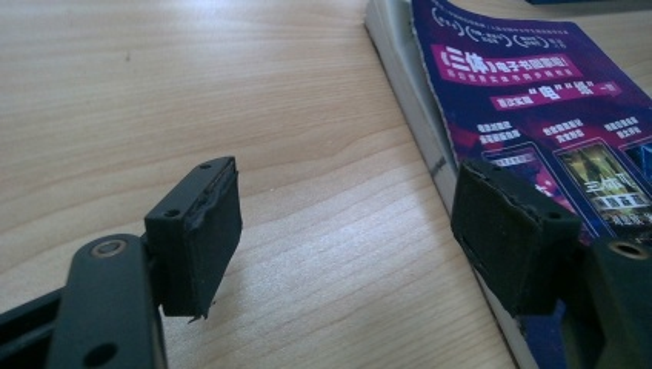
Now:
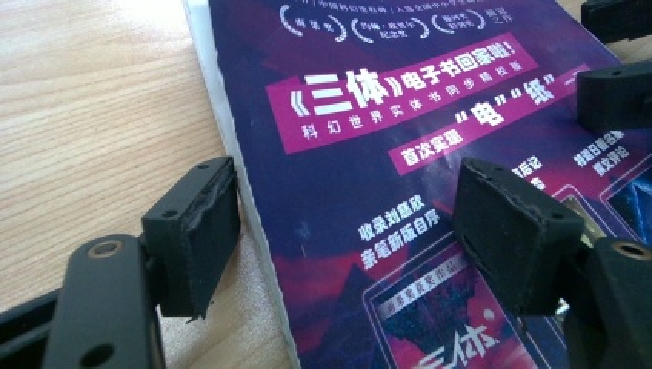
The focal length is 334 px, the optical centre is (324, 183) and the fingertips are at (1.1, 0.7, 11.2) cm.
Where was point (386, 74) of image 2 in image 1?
[487, 59]
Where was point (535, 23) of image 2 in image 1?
[581, 53]
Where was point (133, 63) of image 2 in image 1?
[328, 26]
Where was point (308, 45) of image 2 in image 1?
[445, 32]
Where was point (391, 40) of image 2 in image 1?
[488, 43]
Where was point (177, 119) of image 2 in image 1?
[357, 60]
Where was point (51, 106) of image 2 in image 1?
[284, 39]
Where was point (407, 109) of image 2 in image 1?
[499, 80]
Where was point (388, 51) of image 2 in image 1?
[487, 48]
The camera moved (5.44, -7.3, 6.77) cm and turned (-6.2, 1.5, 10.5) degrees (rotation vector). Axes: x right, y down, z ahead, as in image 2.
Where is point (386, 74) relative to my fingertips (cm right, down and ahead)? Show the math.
Same point in image 1: (487, 59)
Lens distortion: small
With the camera's turn undone = (487, 59) rotated by (6.2, -1.5, -10.5) degrees = (455, -11)
Parallax in y = -11 − 74 = -85 px
Pixels from centre = -11 − 183 = -194 px
Depth = (focal length × move down − pixels from centre × move ahead) / parallax = (334 × (-7.3) − (-194) × 6.77) / (-85) = (-2438.2 − (-1313.38)) / (-85) = -1124.82 / (-85) = 13.2 cm
Right of the camera = (x − centre x) × depth / focal length = (386 − 324) × 13.2 / 334 = 2.5 cm
Down from the camera = (y − centre y) × depth / focal length = (74 − 183) × 13.2 / 334 = -4.3 cm
Offset = (right, down, depth) − fingertips = (2.5, -4.3, 13.2) − (1.1, 0.7, 11.2) = (1.4, -5.0, 2.0) cm
Would the fingertips close on that exact spot? no
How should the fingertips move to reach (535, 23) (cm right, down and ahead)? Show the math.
Same point in image 1: (581, 53)
Lens distortion: small
With the camera's turn undone = (581, 53) rotated by (6.2, -1.5, -10.5) degrees = (549, -34)
Parallax in y = -34 − 23 = -57 px
Pixels from centre = -34 − 183 = -217 px
Depth = (focal length × move down − pixels from centre × move ahead) / parallax = (334 × (-7.3) − (-217) × 6.77) / (-57) = (-2438.2 − (-1469.09)) / (-57) = -969.11 / (-57) = 17.0 cm
Right of the camera ≈ 10.9 cm
Down from the camera ≈ -8.3 cm
Offset = (right, down, depth) − fingertips = (10.9, -8.3, 17.0) − (1.1, 0.7, 11.2) = (9.8, -9.0, 5.8) cm
Would the fingertips close on that exact spot? no
